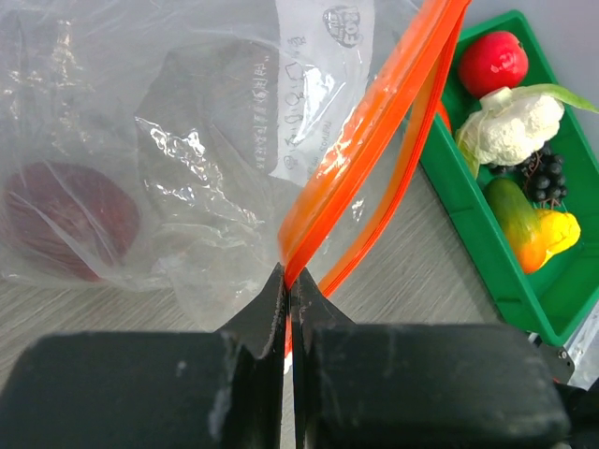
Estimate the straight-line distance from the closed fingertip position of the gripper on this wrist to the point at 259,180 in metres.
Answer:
0.20

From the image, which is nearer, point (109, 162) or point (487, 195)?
point (109, 162)

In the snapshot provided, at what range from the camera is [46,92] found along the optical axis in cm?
29.2

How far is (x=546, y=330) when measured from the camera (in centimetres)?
40.8

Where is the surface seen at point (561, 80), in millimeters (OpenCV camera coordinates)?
(361, -201, 502)

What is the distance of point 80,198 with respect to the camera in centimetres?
29.3

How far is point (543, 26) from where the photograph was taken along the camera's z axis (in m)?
0.48

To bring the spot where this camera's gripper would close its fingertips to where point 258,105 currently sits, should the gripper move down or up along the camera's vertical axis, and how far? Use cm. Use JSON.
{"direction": "up", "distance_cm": 13.3}

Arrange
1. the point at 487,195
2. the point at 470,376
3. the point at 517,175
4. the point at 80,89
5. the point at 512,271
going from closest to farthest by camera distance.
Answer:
the point at 470,376 < the point at 80,89 < the point at 512,271 < the point at 487,195 < the point at 517,175

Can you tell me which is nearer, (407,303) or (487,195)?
(407,303)

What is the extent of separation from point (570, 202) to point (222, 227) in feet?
1.71

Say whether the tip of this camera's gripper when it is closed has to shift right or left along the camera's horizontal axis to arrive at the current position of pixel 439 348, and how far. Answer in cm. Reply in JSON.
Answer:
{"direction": "right", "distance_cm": 1.6}

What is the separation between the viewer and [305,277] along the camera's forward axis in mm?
129

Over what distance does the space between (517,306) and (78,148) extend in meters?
0.48

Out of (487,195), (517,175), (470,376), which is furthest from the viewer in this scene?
(517,175)

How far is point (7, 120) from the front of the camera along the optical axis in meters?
0.28

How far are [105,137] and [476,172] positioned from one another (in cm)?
38.8

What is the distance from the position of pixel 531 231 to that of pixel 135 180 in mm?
422

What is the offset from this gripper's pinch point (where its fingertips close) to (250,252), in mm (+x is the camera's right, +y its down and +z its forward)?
(-42, 5, 187)

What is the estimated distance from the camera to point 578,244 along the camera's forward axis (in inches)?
21.62

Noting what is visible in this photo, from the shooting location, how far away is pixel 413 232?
0.43 meters

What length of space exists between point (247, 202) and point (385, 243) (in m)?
0.17

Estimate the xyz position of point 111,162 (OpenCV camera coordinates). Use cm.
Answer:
(-15.8, -5.4, 30.5)

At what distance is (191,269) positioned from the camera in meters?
0.32

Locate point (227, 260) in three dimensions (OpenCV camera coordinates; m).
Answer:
(-0.065, 0.031, 0.332)

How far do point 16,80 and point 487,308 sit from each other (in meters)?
0.53

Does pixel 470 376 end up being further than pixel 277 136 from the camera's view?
No
